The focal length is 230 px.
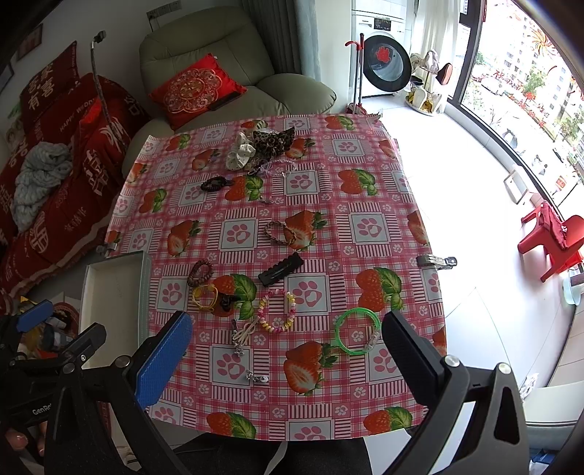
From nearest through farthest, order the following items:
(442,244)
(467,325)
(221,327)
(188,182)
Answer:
(221,327) → (188,182) → (467,325) → (442,244)

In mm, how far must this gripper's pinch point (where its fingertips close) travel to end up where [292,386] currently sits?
247

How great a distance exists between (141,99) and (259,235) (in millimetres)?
1653

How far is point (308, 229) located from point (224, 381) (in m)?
0.311

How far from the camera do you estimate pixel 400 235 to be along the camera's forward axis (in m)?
0.401

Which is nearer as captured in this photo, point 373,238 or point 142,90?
point 373,238

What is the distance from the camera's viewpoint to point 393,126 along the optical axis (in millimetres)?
1457

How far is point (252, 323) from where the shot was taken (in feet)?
1.132

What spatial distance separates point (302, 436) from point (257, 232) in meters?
0.376

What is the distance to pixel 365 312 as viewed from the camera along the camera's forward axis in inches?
13.47

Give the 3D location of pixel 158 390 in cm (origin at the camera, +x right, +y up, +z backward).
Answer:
(-5.3, -5.9, -6.9)

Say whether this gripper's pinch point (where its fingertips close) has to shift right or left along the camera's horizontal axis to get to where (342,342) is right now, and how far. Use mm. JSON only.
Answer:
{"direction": "right", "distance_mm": 89}

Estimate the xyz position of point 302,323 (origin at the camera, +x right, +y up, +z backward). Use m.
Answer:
(0.027, -0.118, -0.347)

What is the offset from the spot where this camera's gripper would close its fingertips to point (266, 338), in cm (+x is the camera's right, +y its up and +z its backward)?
(-3.2, -10.6, -21.3)

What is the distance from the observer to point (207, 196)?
1.597 feet

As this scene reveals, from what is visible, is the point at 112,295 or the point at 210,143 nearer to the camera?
the point at 112,295

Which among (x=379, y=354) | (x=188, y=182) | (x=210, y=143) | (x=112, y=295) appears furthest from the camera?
(x=210, y=143)

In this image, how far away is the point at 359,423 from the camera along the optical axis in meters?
0.261

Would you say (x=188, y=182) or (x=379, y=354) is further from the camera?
(x=188, y=182)

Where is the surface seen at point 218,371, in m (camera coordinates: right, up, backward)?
(-0.113, -0.202, -0.323)

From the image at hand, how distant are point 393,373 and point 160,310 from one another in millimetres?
432

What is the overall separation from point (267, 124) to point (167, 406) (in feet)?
2.434

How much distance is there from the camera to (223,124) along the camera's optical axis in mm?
629

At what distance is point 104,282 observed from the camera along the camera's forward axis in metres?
0.407

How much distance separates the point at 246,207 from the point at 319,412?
0.409 meters

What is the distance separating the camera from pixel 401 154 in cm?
131.4

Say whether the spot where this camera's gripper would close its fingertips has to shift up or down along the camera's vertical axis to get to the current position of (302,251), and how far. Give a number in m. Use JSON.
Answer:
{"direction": "up", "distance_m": 0.033}
